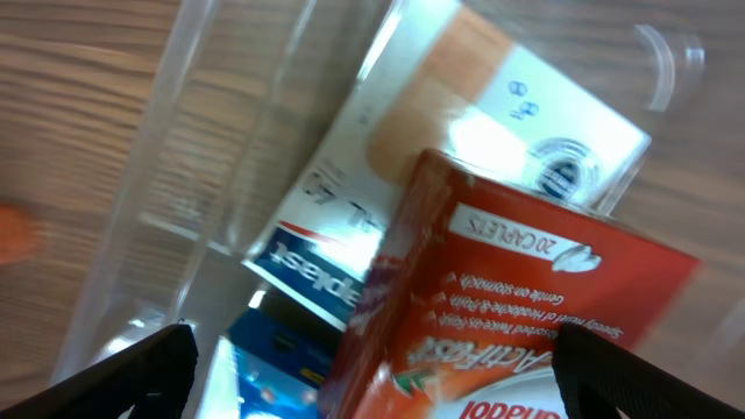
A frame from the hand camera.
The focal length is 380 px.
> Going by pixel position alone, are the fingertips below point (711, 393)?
No.
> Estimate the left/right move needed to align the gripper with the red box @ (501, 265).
Maybe 30 mm to the right.
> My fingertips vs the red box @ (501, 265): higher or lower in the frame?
In the frame, the fingertips appear lower than the red box @ (501, 265).
